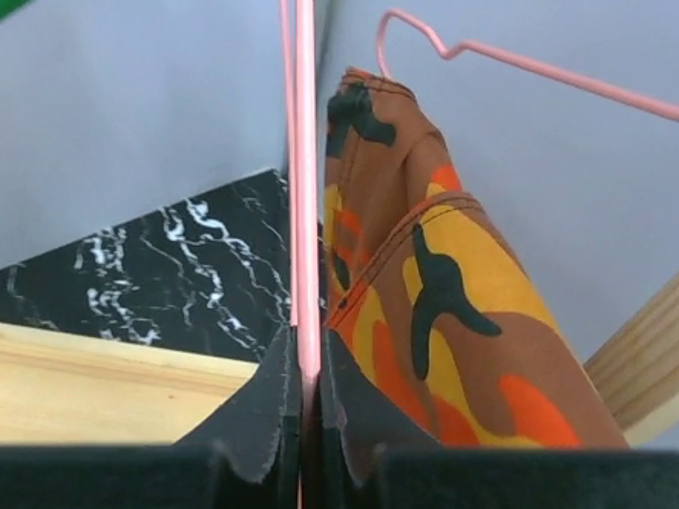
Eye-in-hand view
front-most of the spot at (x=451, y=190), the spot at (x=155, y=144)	spot at (x=451, y=190)
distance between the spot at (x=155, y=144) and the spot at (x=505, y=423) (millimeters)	510
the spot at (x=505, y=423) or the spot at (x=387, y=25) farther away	spot at (x=387, y=25)
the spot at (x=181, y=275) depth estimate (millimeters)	662
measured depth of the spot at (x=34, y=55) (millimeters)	484
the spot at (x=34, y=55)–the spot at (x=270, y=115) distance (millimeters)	285
